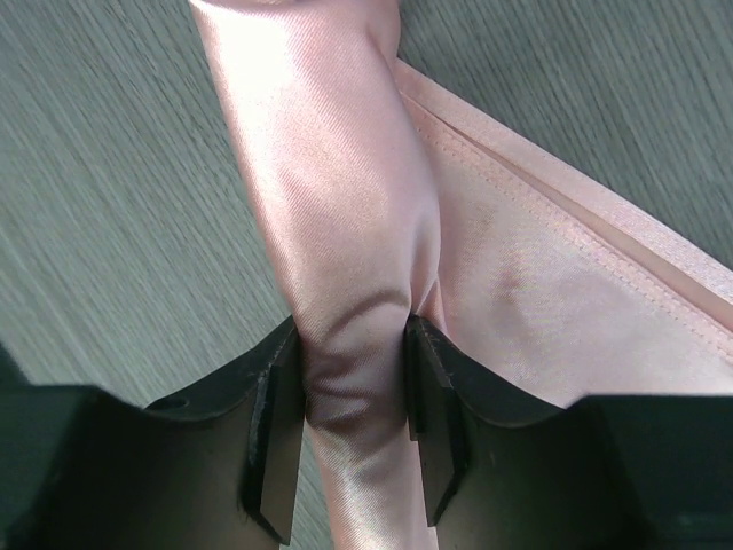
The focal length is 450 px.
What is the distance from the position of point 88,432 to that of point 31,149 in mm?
165

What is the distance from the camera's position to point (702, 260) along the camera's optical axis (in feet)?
0.443

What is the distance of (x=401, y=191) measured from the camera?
0.379ft

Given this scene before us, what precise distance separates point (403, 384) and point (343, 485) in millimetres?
34

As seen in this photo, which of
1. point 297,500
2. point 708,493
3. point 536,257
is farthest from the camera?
point 297,500

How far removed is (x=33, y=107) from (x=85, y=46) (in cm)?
2.9

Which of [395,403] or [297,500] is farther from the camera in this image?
[297,500]

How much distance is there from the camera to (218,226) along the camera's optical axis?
0.506 ft

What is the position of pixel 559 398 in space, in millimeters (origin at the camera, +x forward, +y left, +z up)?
(151, -65, -42)

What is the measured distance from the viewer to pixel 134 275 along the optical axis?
163mm

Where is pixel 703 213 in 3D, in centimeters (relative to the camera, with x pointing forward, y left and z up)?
(13.3, -10.1, 1.8)

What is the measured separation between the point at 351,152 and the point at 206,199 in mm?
68

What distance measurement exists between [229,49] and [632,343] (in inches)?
5.71

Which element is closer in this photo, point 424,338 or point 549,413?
point 549,413

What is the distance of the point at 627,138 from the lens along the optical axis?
0.432ft

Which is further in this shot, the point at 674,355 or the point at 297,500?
the point at 297,500

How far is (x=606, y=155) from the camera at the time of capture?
0.133 meters

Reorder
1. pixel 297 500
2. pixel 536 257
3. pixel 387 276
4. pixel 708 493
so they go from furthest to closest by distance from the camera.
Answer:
1. pixel 297 500
2. pixel 536 257
3. pixel 387 276
4. pixel 708 493

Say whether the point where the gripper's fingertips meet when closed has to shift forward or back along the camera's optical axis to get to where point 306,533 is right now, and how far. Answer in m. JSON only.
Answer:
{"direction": "forward", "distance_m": 0.028}

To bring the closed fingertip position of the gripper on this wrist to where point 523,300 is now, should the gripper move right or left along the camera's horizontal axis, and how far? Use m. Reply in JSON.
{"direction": "right", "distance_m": 0.053}

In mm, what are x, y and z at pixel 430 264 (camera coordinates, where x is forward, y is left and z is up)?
(137, -19, 3)

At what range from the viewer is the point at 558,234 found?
5.43 inches

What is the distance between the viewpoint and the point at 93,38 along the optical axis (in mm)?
146

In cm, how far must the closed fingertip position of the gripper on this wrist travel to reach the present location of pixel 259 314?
3.7

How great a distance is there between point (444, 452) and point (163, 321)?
12.3 cm

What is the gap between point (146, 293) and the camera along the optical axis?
6.45 inches

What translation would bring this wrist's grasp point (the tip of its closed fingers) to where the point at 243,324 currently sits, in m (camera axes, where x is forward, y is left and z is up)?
(0.012, 0.042, 0.000)
